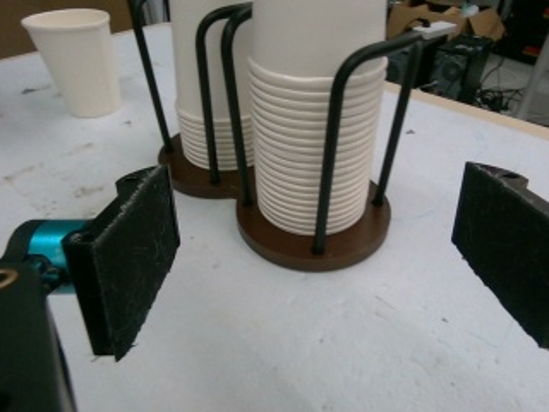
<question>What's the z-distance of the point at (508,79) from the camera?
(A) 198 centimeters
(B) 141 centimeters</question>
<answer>A</answer>
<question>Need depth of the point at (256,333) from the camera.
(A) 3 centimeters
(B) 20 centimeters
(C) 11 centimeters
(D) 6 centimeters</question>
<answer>B</answer>
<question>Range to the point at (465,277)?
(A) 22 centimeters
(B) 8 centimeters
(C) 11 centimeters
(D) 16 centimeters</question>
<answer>A</answer>
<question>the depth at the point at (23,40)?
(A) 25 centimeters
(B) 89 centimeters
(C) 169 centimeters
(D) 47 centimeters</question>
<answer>C</answer>
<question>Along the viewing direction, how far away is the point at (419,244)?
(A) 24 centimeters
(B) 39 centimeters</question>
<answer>A</answer>
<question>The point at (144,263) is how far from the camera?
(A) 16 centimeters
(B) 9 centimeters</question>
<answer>B</answer>
